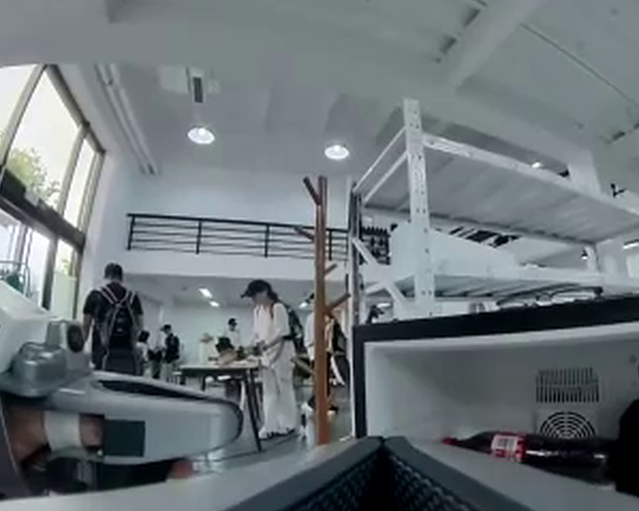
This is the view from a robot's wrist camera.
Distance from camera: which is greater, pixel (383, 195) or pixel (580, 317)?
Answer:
Pixel (383, 195) is more distant.
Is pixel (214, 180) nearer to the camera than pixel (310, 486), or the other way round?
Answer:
That's pixel (310, 486).
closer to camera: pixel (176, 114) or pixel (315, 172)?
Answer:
Looks like pixel (176, 114).
